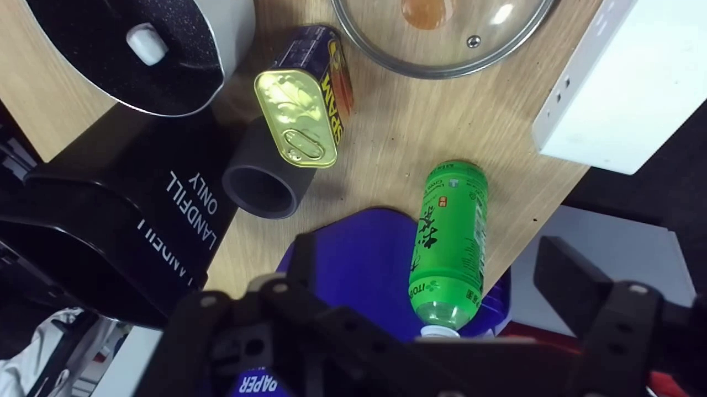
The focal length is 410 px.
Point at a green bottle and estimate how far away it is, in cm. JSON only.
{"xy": [445, 288], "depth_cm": 32.9}
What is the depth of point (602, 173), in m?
1.305
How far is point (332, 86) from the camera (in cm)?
32.7
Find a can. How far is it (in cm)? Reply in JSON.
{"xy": [302, 87], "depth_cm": 30.3}
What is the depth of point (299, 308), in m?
0.105
